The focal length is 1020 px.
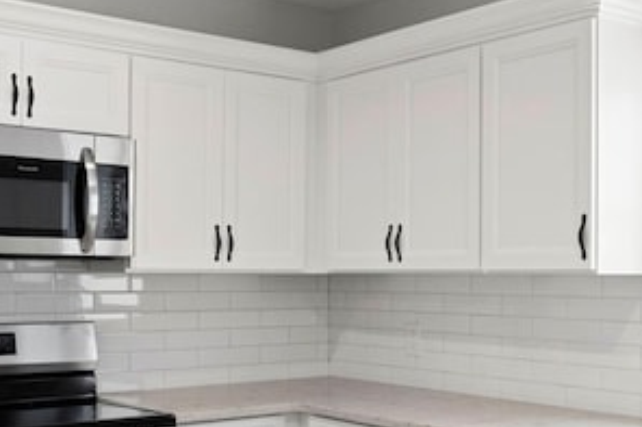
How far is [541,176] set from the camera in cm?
339

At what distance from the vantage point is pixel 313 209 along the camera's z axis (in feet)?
14.2

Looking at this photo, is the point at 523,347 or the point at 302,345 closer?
the point at 523,347

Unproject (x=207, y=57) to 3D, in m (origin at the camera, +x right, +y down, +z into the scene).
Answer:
(-0.44, -0.61, 4.04)

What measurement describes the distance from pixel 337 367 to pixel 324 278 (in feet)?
1.40

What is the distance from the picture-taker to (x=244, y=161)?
4.14 meters

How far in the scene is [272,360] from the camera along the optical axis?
181 inches

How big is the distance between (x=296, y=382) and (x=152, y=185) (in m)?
1.21

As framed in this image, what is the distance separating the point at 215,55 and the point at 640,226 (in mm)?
1755

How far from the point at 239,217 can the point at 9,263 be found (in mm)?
896

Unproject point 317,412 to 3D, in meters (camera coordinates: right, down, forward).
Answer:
(-0.01, 0.73, 3.71)

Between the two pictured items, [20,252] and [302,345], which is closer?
[20,252]

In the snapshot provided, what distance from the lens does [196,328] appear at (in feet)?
14.3

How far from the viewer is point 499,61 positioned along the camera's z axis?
3.54m

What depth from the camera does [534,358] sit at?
380 centimetres

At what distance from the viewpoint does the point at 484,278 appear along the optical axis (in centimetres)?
403

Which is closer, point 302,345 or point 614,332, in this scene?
point 614,332

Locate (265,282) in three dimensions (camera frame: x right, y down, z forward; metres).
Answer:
(-0.25, 0.32, 4.62)

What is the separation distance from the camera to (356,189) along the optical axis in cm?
413

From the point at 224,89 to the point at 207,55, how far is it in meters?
0.15

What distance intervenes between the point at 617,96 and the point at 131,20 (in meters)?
1.95
